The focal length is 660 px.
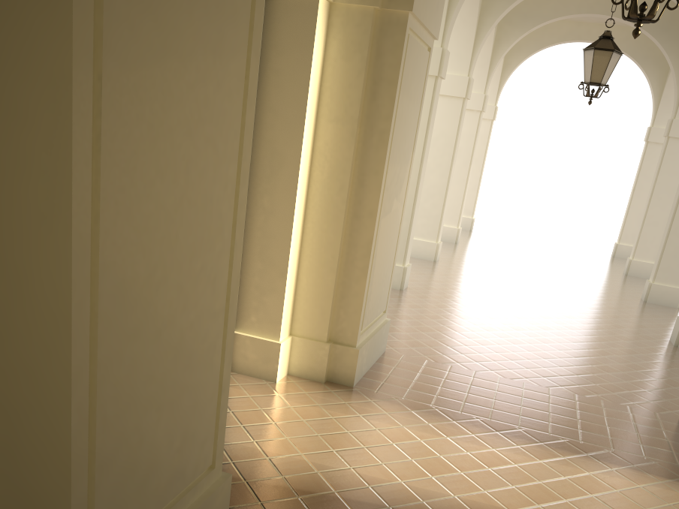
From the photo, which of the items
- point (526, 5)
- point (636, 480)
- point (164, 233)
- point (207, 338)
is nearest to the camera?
point (164, 233)

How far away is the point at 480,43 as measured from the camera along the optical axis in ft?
48.7

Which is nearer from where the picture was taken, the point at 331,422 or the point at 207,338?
the point at 207,338

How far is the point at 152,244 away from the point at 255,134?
381cm

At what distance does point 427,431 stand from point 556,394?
2309 mm

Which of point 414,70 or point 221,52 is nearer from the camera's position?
point 221,52

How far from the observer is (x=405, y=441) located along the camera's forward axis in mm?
5700

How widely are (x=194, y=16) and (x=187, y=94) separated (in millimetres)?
294

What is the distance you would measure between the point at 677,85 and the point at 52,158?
59.2 feet

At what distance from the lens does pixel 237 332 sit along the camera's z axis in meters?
6.72

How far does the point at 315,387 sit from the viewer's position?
6.69 meters

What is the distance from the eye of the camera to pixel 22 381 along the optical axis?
7.98 ft

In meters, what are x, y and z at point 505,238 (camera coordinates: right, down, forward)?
(5.52, -0.50, 22.27)

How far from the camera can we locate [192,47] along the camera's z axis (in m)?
2.86

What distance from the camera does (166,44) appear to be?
8.77ft

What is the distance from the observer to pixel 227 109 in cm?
323

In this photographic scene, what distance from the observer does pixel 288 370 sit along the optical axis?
694 cm

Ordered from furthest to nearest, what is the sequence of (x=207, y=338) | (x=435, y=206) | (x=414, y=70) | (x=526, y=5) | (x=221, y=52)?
(x=526, y=5) > (x=435, y=206) > (x=414, y=70) > (x=207, y=338) > (x=221, y=52)

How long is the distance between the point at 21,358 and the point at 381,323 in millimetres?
5780

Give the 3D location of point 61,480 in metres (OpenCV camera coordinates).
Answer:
(-1.08, 0.87, 2.45)

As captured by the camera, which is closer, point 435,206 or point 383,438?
point 383,438

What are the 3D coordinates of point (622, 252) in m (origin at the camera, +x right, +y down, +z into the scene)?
(9.10, -0.04, 21.51)

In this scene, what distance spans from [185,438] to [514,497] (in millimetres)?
2883
